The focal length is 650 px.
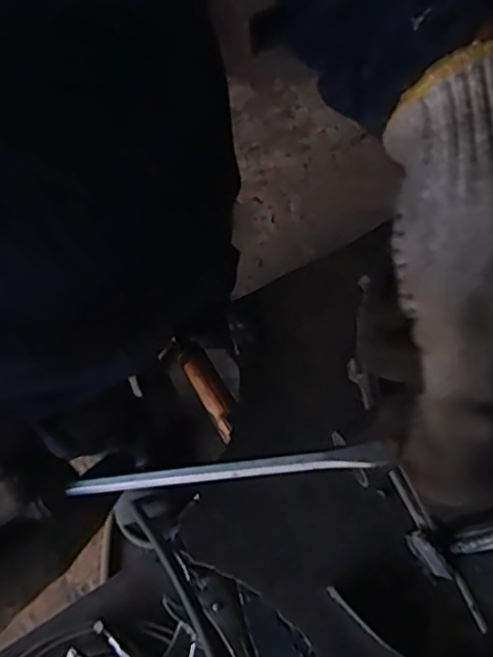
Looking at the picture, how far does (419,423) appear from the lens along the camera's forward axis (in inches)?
8.61

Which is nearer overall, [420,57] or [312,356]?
[420,57]

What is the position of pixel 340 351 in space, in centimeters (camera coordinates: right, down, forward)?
(5.7, 1.3, 39.4)

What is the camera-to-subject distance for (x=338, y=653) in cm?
35.1

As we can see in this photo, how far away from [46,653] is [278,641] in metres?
0.345

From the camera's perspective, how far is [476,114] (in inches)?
7.61

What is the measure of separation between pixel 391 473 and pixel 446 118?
22.5 cm

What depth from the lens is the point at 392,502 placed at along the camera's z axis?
0.373 metres

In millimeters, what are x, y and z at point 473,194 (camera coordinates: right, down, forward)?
(68, -40, 190)

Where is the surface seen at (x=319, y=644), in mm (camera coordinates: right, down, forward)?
(39, 165, 351)

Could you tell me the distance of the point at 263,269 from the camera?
4.346ft

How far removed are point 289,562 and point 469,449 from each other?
0.185 m

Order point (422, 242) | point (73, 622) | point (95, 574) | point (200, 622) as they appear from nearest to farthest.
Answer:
1. point (422, 242)
2. point (200, 622)
3. point (73, 622)
4. point (95, 574)

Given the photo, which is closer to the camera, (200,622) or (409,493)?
(409,493)

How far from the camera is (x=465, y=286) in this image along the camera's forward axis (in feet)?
0.623

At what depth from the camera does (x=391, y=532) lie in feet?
1.215

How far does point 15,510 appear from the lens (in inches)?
10.55

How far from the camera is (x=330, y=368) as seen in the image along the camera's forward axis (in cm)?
39.3

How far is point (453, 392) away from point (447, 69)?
10.2 cm

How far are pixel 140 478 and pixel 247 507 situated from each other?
0.388ft

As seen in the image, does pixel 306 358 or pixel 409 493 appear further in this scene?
pixel 306 358

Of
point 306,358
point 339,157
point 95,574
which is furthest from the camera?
point 339,157
